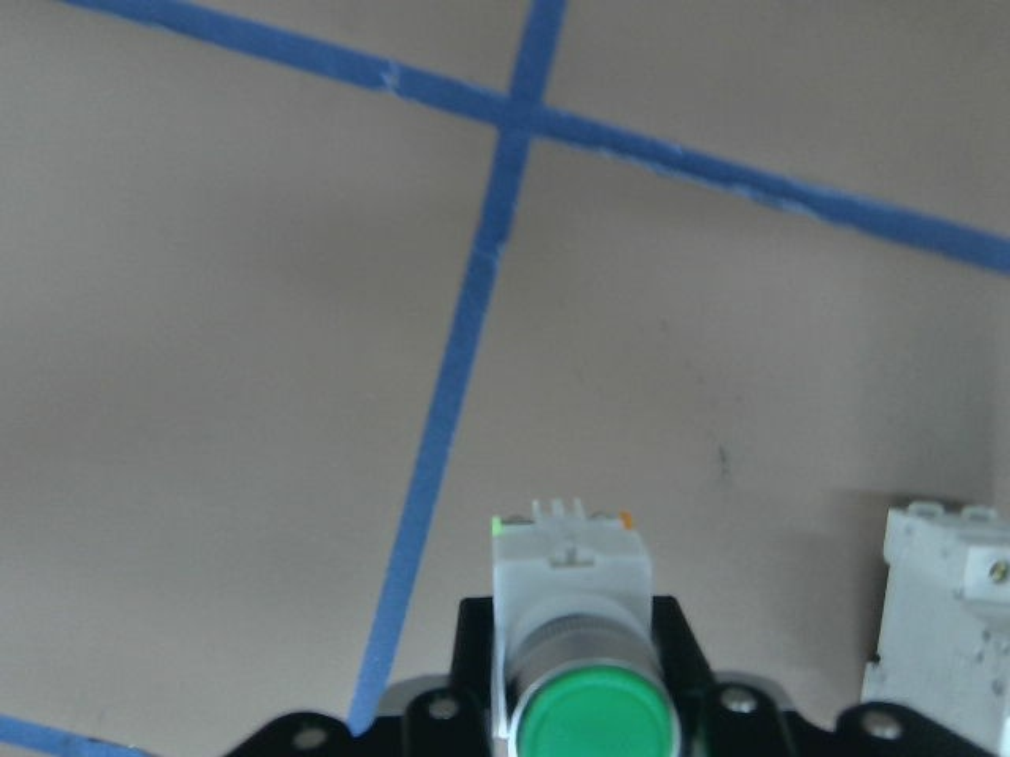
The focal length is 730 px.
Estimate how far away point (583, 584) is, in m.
0.14
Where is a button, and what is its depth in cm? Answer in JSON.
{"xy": [572, 573], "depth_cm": 14.3}
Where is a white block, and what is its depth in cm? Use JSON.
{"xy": [941, 607], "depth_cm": 20.7}
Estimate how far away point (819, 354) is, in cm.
23.1
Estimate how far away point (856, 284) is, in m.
0.23
